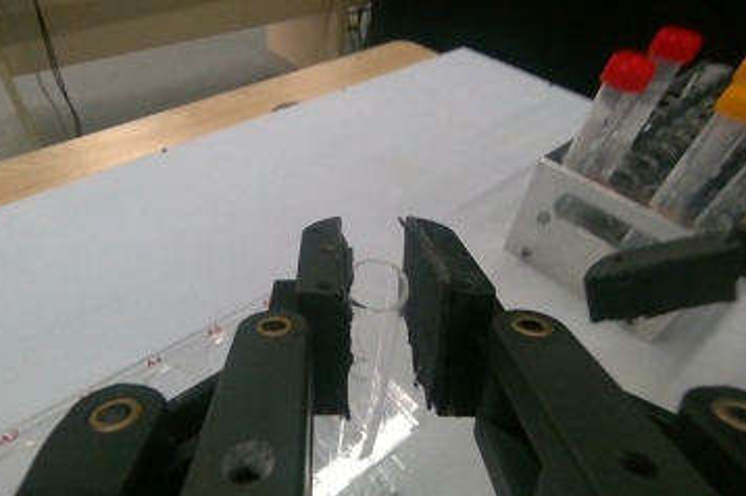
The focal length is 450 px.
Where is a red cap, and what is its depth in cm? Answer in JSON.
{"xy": [630, 69], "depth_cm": 21.4}
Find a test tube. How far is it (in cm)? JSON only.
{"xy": [742, 103], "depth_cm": 20.5}
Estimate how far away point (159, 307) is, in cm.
27.1
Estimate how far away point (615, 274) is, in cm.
13.4
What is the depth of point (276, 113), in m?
0.440
